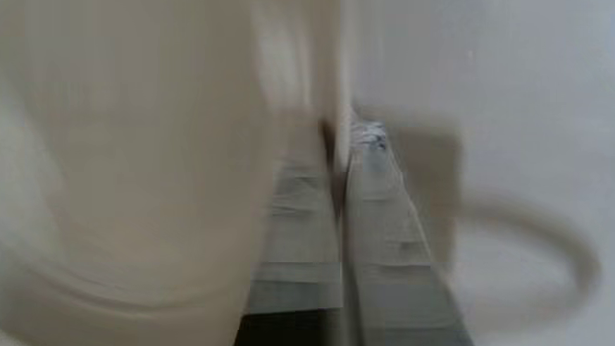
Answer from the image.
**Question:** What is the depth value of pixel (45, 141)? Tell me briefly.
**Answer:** The camera is separated from pixel (45, 141) by 18.0 cm.

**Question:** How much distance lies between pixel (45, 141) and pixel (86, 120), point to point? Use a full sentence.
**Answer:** Measured point to point, pixel (45, 141) and pixel (86, 120) are 1.8 cm apart.

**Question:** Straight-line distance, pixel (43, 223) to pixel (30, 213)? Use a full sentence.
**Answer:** The segment joining pixel (43, 223) and pixel (30, 213) has a length of 0.7 cm.

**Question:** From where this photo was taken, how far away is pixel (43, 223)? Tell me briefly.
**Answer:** Looking through the camera, pixel (43, 223) is about 18.8 cm away.

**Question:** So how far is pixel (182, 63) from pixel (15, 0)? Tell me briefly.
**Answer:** Going straight from pixel (182, 63) to pixel (15, 0) covers 6.5 cm.

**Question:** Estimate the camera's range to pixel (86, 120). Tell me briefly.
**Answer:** The range from the camera to pixel (86, 120) is 18.2 cm.

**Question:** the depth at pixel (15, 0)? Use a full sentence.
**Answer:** From the viewpoint of this photo, pixel (15, 0) is 16.7 cm away.

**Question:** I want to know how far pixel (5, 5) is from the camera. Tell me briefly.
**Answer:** Judging by eye, pixel (5, 5) is 16.8 cm from the camera.

